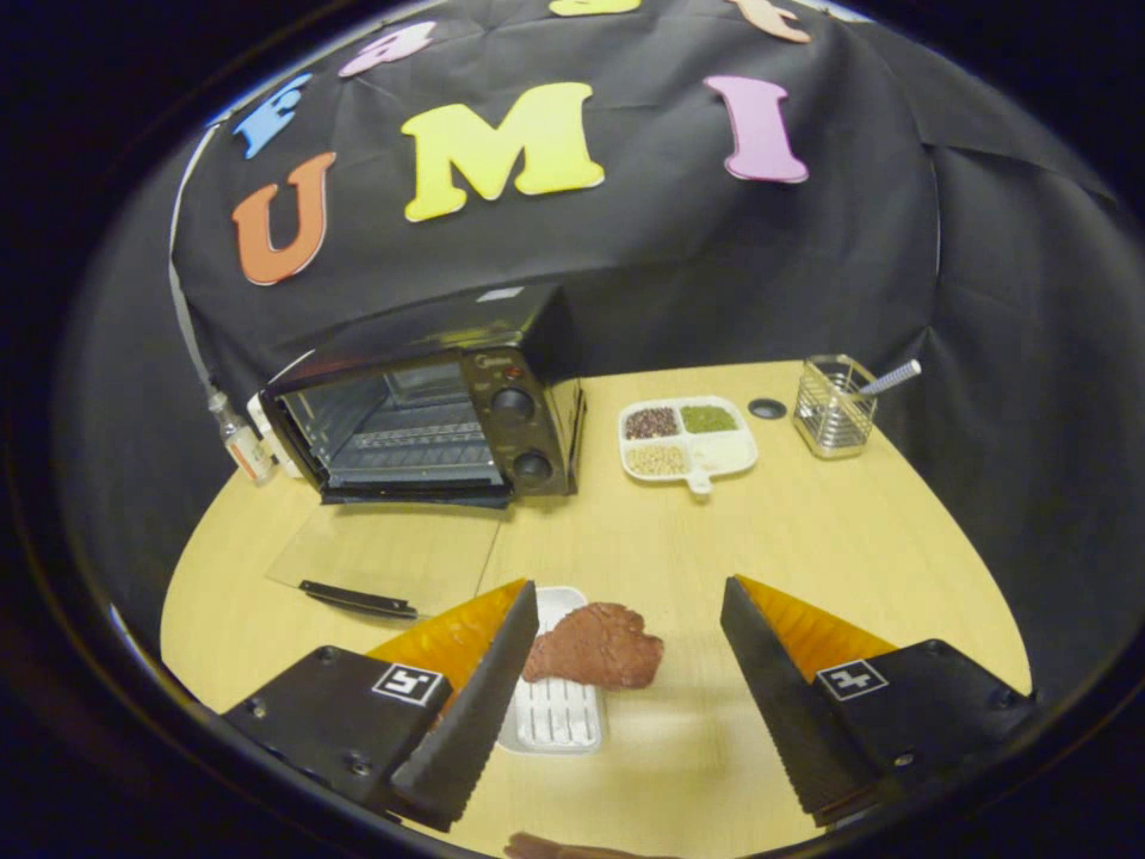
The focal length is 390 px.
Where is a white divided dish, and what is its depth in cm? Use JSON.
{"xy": [734, 451], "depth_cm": 42.9}
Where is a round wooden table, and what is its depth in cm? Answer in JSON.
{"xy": [835, 537], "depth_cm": 32.2}
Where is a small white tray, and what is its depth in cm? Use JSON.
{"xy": [555, 714], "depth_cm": 18.4}
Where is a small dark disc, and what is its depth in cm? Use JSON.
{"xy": [767, 408], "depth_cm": 50.7}
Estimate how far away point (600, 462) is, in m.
0.446
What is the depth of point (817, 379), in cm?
40.4
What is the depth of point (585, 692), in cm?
19.8
